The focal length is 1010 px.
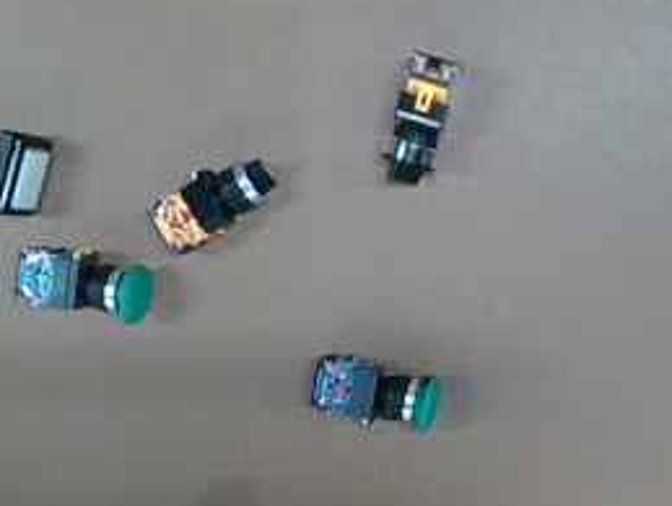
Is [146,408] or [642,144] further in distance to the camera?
[146,408]

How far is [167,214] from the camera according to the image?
0.659 m

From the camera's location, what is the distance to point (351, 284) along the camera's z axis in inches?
26.23

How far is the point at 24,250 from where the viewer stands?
0.703 meters

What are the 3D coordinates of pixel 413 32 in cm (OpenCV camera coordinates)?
(5.0, -13.5, 64.9)

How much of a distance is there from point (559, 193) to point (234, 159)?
208mm

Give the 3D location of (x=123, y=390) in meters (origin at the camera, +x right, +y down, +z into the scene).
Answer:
(-0.142, 0.095, 0.699)

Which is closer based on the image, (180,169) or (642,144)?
(642,144)

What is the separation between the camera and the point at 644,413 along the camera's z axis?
2.092 ft

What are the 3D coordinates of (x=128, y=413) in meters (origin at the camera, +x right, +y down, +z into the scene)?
(-0.139, 0.111, 0.700)

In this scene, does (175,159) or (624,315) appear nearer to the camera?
(624,315)

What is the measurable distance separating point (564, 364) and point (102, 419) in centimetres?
31.5

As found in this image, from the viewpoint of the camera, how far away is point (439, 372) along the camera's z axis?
0.660 metres

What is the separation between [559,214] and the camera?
640 mm

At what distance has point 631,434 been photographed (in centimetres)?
64.0

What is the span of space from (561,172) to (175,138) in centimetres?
24.8

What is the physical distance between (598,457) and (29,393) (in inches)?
15.26

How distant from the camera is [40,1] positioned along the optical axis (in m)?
0.689

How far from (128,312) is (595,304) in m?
0.299

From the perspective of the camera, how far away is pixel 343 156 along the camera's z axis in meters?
0.662

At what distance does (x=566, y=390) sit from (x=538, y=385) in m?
0.019
